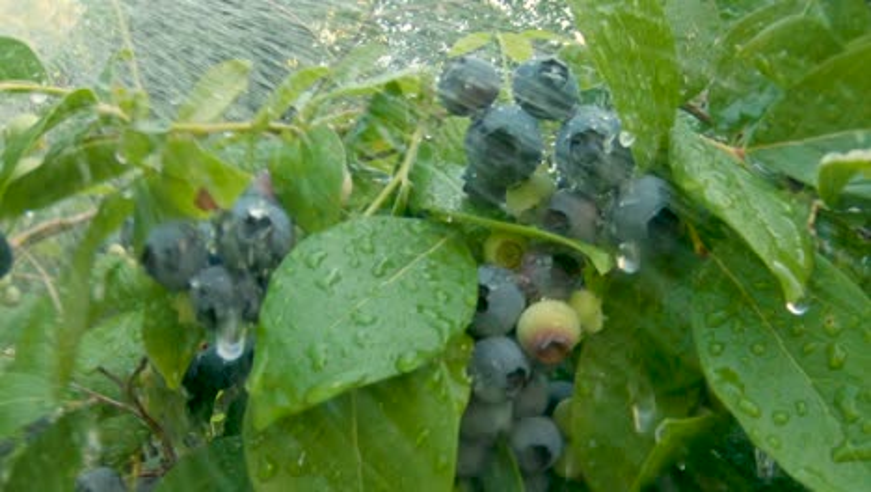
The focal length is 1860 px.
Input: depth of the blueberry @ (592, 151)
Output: 35.6 cm
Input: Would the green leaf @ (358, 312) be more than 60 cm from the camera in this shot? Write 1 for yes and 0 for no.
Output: 0
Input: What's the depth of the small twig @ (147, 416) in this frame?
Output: 40.5 cm
